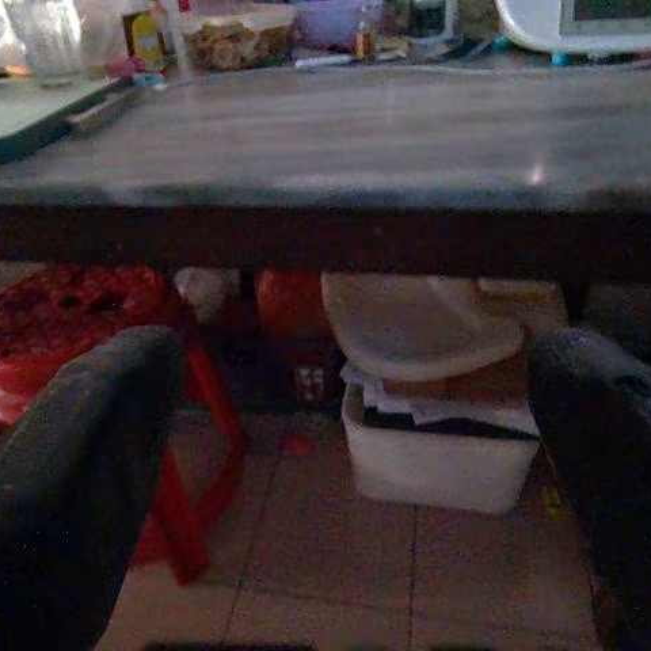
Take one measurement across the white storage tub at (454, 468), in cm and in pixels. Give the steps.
Real size ≈ 29.0 cm
Edge pixels: (348, 437), (521, 488)
Size in pixels = √((521 - 348)² + (488 - 437)²) = 180 px
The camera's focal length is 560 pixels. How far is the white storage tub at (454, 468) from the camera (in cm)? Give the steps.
Depth = focal length · real size / size in pixels = 560 · 29.0 / 180 = 90.2 cm
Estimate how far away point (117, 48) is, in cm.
71.1
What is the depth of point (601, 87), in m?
0.558
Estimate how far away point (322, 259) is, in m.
0.436
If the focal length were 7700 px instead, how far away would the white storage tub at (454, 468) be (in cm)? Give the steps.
Depth = focal length · real size / size in pixels = 7700 · 29.0 / 180 = 1240.6 cm
